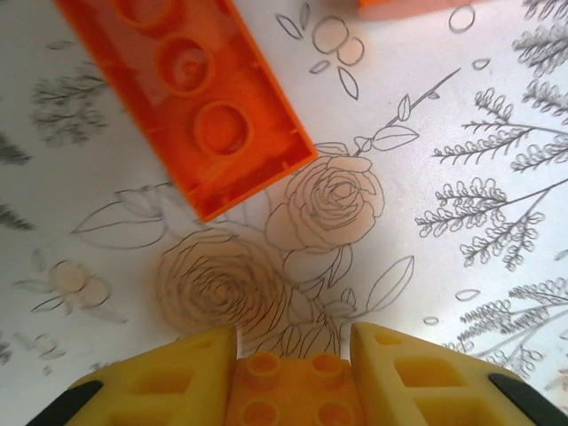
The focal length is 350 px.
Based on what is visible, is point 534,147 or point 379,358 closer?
point 379,358

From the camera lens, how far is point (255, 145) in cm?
8.1

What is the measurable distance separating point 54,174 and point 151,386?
62mm

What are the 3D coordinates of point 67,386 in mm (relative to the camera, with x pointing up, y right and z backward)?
(-55, -70, -109)

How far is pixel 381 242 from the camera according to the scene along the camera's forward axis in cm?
9.8

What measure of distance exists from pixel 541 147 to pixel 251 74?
7.9cm

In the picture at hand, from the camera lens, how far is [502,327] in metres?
0.10

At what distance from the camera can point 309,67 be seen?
8.6 cm

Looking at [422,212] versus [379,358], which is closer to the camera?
[379,358]

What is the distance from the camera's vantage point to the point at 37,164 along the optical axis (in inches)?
3.59

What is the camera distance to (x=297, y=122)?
0.248 ft

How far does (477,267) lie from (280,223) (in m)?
0.06

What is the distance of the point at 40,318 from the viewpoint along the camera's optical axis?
0.10m

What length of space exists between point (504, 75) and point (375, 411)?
8.5cm

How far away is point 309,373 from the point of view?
0.08 m

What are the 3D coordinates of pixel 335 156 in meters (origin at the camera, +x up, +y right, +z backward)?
(0.015, 0.013, -0.092)

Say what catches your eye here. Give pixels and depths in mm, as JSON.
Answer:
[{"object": "orange-red lego", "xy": [191, 94], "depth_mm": 75}, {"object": "small yellow-orange lego", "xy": [288, 396], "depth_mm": 79}]
